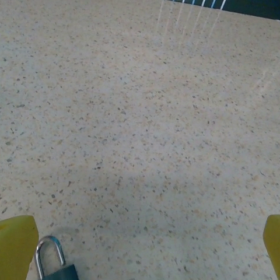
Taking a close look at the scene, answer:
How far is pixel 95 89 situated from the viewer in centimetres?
25.6

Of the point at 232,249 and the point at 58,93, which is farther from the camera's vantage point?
the point at 58,93

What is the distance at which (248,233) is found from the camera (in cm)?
18.7

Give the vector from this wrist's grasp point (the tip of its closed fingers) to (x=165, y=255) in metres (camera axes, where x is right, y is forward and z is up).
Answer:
(0.015, 0.076, -0.051)

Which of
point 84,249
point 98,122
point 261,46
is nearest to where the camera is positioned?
point 84,249

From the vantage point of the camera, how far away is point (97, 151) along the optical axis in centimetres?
21.1

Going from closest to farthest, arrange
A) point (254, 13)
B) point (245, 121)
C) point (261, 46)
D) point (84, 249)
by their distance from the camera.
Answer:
point (84, 249) < point (245, 121) < point (261, 46) < point (254, 13)

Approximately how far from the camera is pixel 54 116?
0.23m

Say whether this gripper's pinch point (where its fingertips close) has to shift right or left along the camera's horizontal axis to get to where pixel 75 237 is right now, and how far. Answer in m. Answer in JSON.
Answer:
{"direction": "left", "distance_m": 0.052}

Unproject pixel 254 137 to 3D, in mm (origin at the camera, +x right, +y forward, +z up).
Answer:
(127, 251, 3)

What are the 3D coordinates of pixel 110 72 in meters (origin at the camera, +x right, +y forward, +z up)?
(-0.035, 0.276, 0.081)

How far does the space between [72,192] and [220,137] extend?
15.9 cm

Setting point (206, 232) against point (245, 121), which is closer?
point (206, 232)

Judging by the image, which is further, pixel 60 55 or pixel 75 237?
pixel 60 55

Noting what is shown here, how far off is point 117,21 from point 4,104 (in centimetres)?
21.0

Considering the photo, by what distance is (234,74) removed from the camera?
0.31 meters

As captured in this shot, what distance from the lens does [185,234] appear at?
180 mm

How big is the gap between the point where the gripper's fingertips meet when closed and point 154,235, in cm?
9.3

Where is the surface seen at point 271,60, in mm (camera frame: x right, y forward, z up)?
(205, 348, 124)

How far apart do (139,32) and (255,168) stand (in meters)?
0.25

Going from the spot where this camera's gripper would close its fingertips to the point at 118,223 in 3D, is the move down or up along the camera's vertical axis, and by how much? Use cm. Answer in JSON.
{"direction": "down", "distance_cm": 3.0}

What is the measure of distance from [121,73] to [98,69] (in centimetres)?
2.7

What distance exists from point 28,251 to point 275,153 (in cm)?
24.5

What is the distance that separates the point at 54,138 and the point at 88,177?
0.05m

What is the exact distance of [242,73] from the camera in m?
0.32

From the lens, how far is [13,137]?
207 millimetres

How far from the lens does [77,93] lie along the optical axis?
9.81 inches
